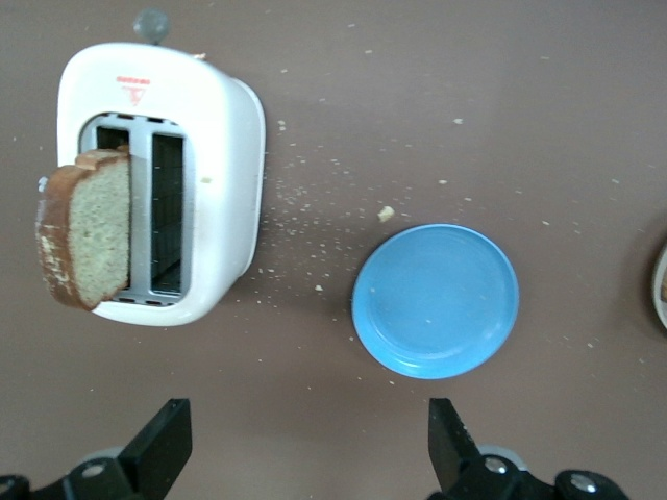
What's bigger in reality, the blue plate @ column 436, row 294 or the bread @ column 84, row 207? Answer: The blue plate
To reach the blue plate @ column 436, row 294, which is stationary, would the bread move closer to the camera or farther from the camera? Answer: Farther
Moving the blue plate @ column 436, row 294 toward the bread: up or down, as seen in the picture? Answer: Up
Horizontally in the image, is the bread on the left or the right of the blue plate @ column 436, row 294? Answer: Left
